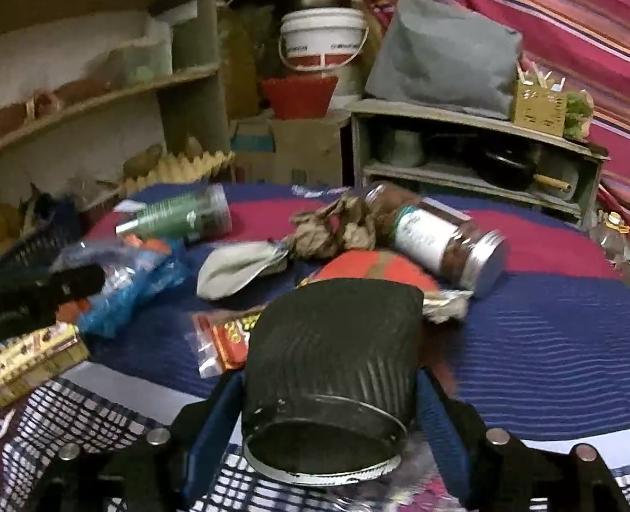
1. Tell me the distance from the camera to the surface at (299, 427). Report lengths in millimetres.
84
2. What is the true 3D distance from the surface at (287, 385) to the surface at (534, 131), in millimetres?
931
3. Would the surface at (552, 416) be farther from the viewpoint than the surface at (534, 131)?
no
4. From where this photo was taken, how far away is the surface at (287, 385), in millimetres?
93
5. What distance is the surface at (355, 118) from the camera at, in millimetres?
875
